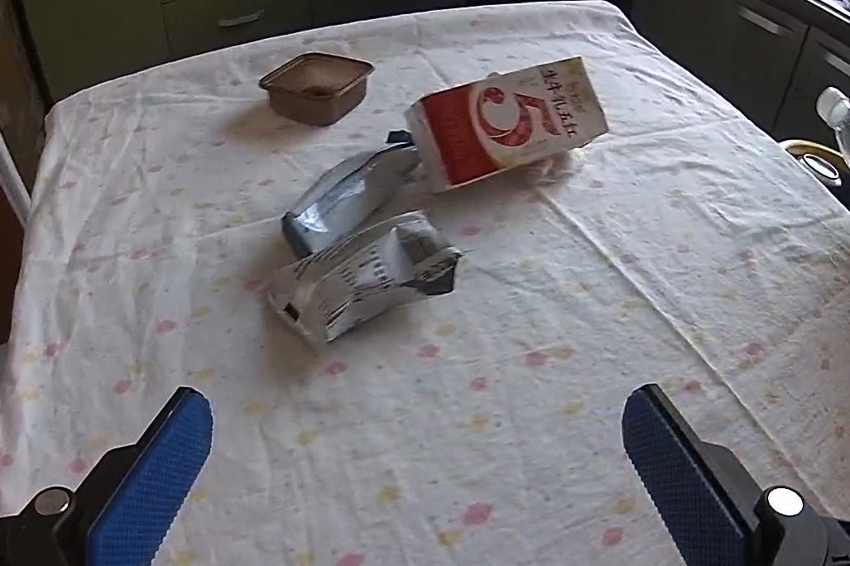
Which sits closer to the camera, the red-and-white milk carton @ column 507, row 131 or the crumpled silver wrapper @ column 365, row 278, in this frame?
the crumpled silver wrapper
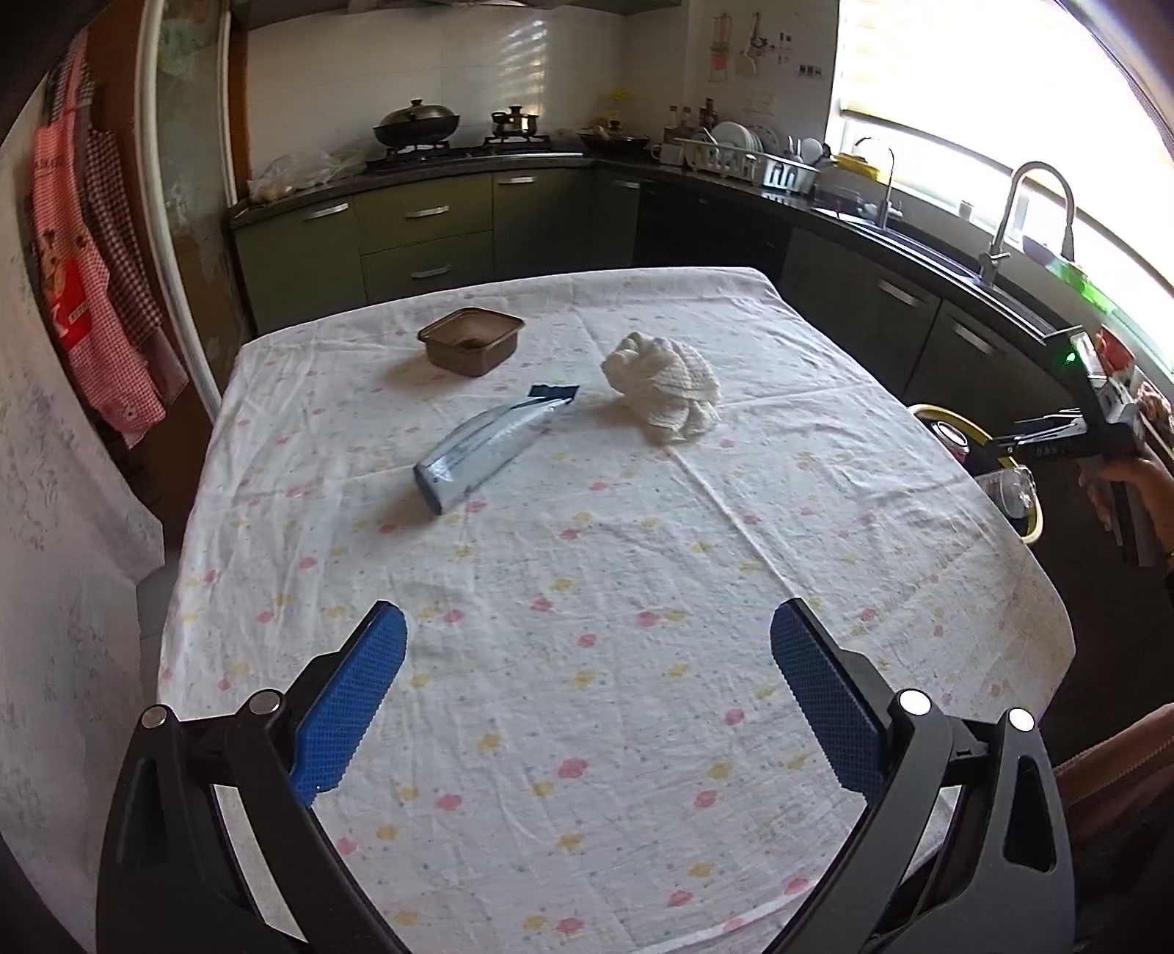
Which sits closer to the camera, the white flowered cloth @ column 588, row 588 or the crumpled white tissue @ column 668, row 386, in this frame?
the white flowered cloth
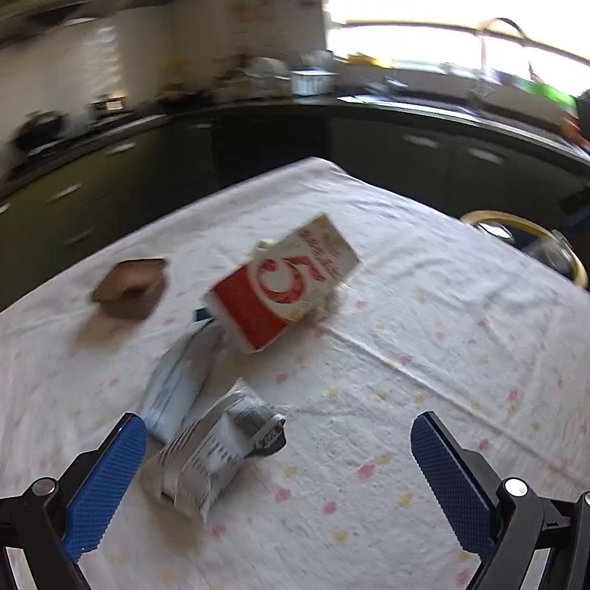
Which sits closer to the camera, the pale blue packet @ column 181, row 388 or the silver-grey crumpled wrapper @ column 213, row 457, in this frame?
the silver-grey crumpled wrapper
